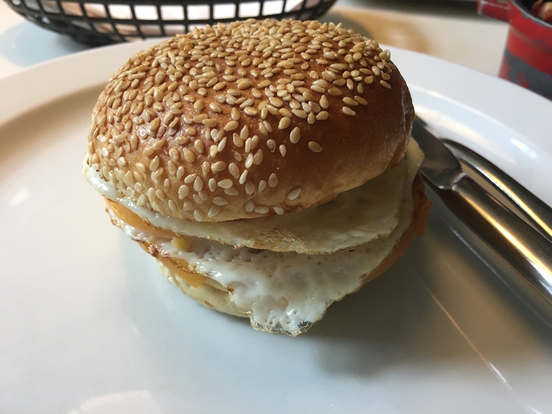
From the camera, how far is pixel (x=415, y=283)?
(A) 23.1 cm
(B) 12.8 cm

A

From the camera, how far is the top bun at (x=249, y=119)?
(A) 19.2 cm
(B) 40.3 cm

A

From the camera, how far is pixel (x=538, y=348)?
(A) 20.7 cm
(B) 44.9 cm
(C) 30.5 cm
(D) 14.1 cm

A

